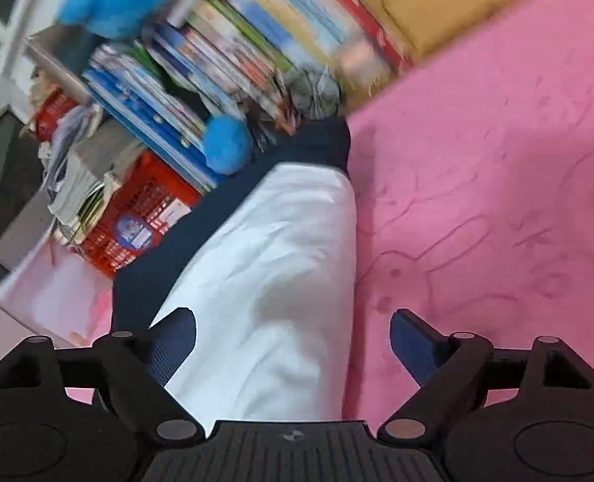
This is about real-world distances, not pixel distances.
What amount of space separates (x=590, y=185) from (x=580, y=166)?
13 millimetres

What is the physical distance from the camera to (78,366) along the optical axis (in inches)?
3.08

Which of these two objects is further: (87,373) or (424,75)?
(424,75)

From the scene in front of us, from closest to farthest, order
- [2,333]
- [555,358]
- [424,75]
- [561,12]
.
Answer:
[555,358] < [561,12] < [424,75] < [2,333]

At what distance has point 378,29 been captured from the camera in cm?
37.9

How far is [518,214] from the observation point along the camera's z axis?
0.154 metres

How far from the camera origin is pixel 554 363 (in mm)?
74

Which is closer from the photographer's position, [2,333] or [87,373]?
[87,373]

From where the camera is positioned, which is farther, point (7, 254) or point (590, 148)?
point (7, 254)

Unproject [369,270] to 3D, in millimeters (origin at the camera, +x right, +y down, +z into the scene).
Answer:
(39, 16, 208)

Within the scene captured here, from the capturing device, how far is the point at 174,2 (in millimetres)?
412

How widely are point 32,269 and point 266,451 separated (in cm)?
79.0

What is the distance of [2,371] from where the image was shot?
0.210 feet

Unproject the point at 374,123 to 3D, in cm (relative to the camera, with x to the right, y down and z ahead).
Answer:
(6.6, -9.9, 31.9)

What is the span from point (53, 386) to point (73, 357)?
0.67 inches

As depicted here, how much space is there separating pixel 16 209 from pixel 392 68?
0.764m

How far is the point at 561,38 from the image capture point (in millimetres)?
196

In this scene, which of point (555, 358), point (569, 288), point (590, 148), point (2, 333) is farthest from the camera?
point (2, 333)

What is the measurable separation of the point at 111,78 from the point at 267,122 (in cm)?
23.1

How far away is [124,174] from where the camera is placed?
50.7 centimetres

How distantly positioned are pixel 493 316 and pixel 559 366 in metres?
0.066

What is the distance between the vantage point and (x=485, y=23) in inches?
11.40

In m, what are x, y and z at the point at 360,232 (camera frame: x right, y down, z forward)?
(0.039, -0.005, 0.236)
